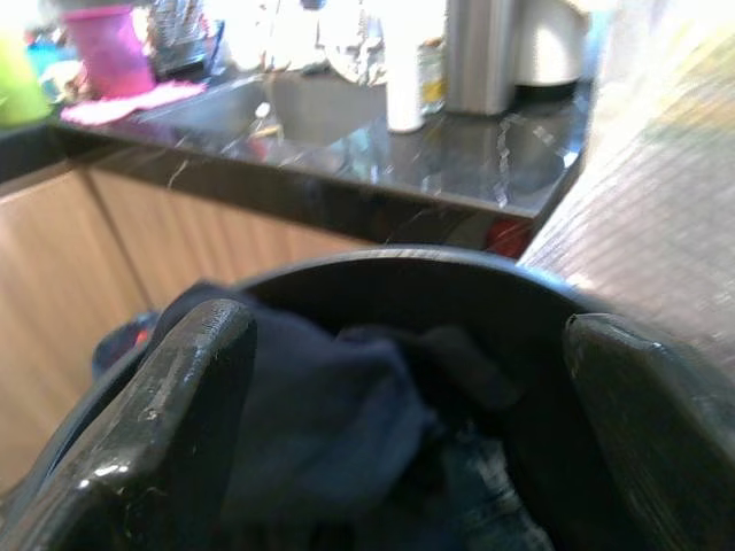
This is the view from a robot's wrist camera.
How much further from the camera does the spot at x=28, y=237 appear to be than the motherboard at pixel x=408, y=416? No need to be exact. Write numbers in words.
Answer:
Not in view
Judging from the image, how far is the spot at x=690, y=126 from the spot at x=99, y=280? No need to be exact. Write numbers in words.
Answer:
One hundred sixteen centimetres
Seen from the camera, which is farther off, the dark clothes at pixel x=334, y=426 or the spot at x=116, y=250?
Answer:
The spot at x=116, y=250
does the spot at x=364, y=452 sit closer to the lens than the spot at x=131, y=280 does
Answer:
Yes
